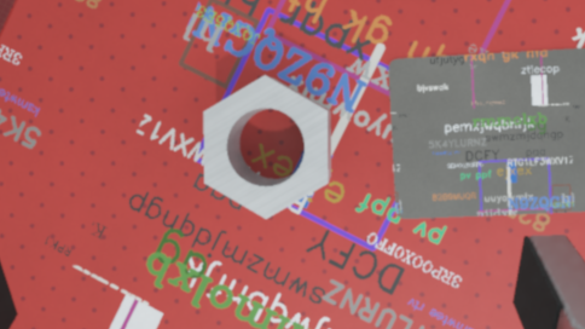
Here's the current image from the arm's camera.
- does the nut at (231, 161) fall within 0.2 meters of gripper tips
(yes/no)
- yes
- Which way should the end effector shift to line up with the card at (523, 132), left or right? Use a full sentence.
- For alignment with the card at (523, 132), the direction of travel is right.
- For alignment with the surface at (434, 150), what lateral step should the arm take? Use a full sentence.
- To be in line with the surface at (434, 150), the fingertips should slide 0.050 meters right.
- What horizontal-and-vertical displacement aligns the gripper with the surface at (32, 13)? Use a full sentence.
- For a straight-on approach to the surface at (32, 13), shift the end effector 0.089 meters left and 0.009 meters up.
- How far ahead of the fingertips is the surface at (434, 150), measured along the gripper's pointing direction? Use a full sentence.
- For the fingertips to be even with the surface at (434, 150), the arm must advance 0.093 meters.
